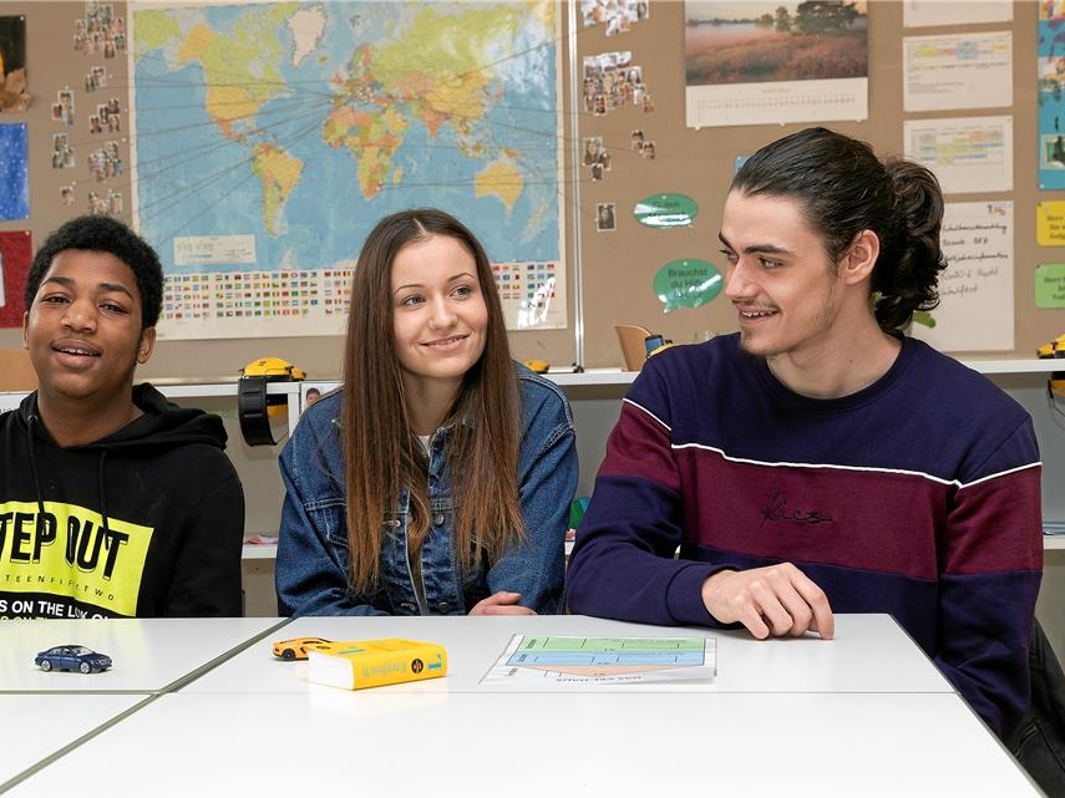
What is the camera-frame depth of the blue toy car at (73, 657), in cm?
135.9
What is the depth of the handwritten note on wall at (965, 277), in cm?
303.5
